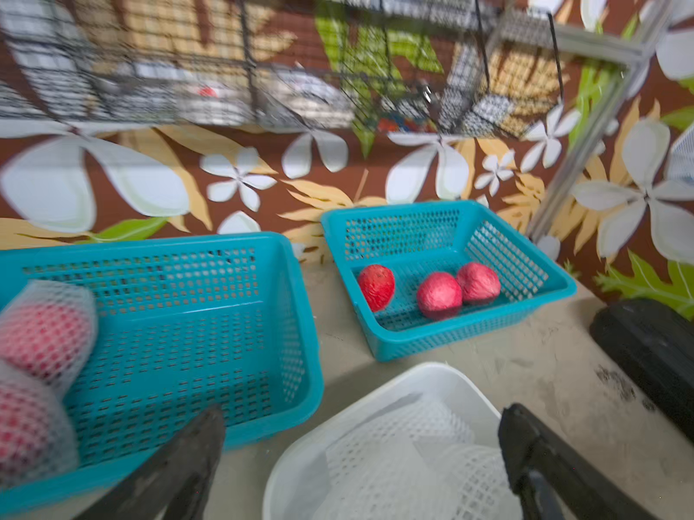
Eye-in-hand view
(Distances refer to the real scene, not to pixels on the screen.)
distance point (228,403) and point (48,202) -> The distance is about 32.6 cm.
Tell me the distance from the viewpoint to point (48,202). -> Close to 39.0 cm.
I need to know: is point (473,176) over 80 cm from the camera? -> No.
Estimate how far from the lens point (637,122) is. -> It's about 53.3 cm away.
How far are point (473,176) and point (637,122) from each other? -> Estimated: 32.7 cm.
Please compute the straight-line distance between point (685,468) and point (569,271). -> Just about 42.7 cm.
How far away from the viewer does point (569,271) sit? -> Somewhere near 69.6 cm.
